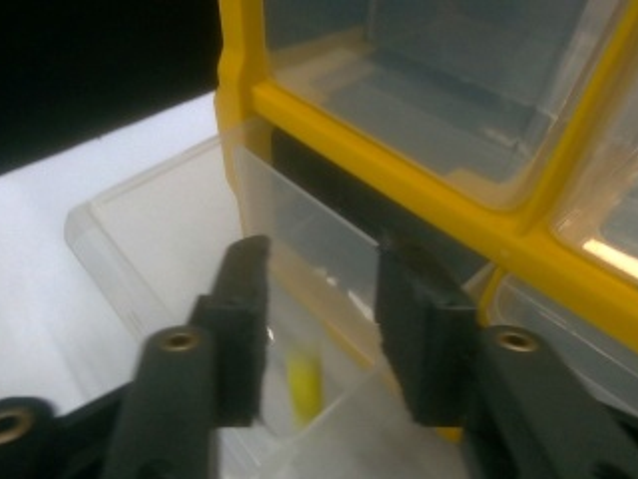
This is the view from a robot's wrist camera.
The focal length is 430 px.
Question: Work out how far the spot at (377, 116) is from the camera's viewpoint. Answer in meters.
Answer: 0.151 meters

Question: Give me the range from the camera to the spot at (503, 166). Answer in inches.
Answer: 5.0 inches

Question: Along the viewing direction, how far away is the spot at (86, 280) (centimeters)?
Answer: 25.7 centimeters

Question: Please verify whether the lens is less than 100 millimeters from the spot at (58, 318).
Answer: nope

